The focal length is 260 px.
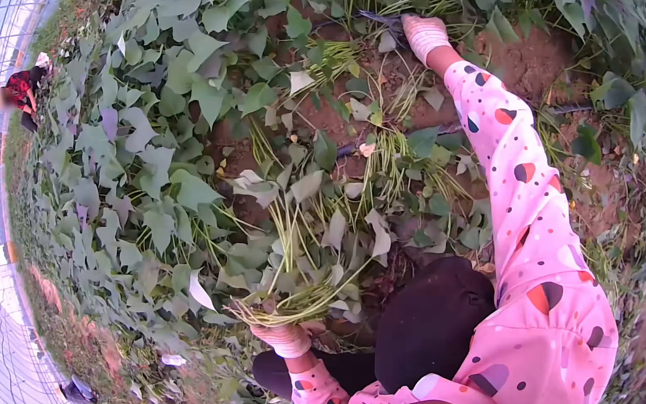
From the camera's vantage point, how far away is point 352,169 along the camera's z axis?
1.955 feet

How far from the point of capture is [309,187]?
1.470 ft

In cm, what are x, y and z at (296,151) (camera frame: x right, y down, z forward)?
(-5.8, -10.9, 54.9)

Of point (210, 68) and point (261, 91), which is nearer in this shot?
point (210, 68)

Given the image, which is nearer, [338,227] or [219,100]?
[219,100]

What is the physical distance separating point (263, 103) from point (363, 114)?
0.22m

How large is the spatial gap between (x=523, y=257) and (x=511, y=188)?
91 millimetres

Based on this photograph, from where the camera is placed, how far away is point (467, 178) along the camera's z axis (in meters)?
0.51

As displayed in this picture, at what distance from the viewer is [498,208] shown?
239mm

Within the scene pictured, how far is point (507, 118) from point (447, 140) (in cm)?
27.0

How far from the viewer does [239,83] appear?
65.7 centimetres

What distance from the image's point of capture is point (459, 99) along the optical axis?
1.114 feet

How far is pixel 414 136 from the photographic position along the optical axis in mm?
392

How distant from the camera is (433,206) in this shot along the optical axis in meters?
0.46

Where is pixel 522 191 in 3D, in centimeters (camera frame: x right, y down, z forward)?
(21.2, -0.7, 21.2)

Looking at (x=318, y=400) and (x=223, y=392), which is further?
(x=223, y=392)

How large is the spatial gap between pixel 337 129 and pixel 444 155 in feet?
0.84

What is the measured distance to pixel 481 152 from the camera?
333 millimetres

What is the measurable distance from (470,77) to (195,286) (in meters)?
0.66

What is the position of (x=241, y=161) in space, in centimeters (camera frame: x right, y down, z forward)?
(-24.1, -11.8, 73.4)

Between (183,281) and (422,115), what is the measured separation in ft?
2.25
